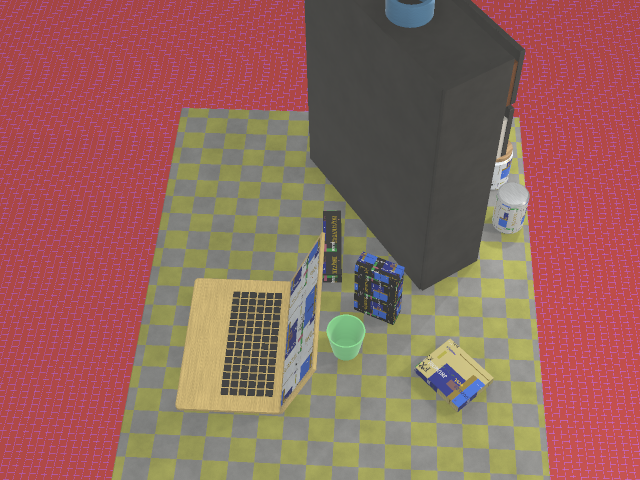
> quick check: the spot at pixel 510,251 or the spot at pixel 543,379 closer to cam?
Looks like the spot at pixel 510,251.
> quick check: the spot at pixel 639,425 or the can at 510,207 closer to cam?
Looks like the can at 510,207.
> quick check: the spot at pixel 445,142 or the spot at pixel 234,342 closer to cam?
Looks like the spot at pixel 445,142.
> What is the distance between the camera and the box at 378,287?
It's roughly 2.17m from the lens.
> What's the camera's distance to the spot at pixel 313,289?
Looks like 2.10m.
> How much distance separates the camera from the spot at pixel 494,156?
Somewhere near 2.06m.
